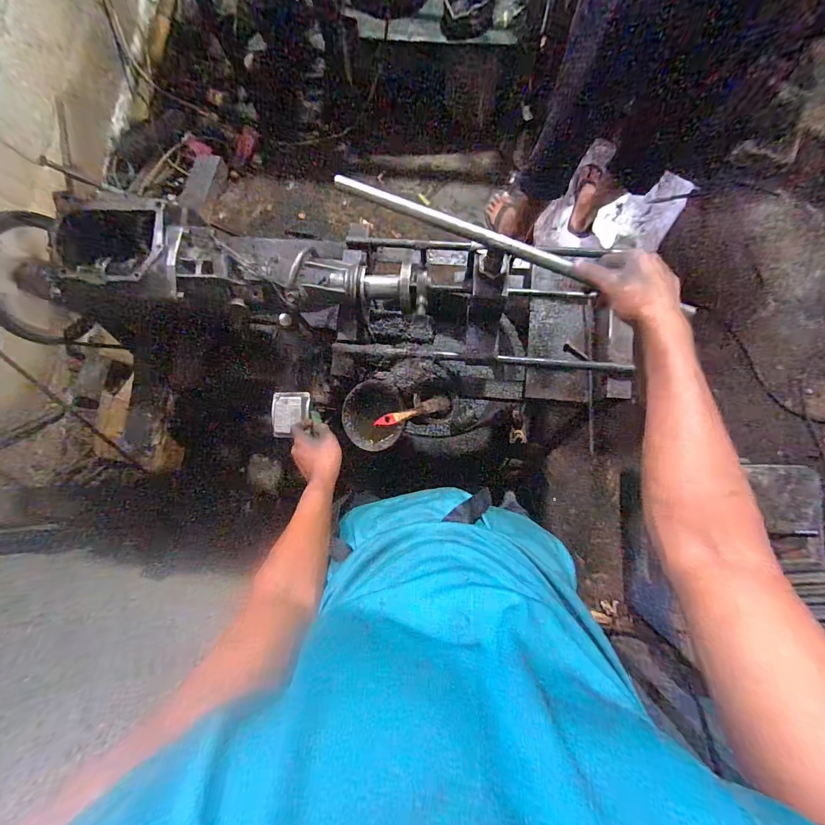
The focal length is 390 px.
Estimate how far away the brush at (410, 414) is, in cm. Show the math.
Edge pixels: (373, 422), (450, 402)
Real span across the line of sight ≈ 14.1 cm
Apparent span = √((450 - 373)² + (422 - 402)²) = 80 px
Depth = focal length · real span / apparent span = 390 · 14.1 / 80 = 68.7 cm
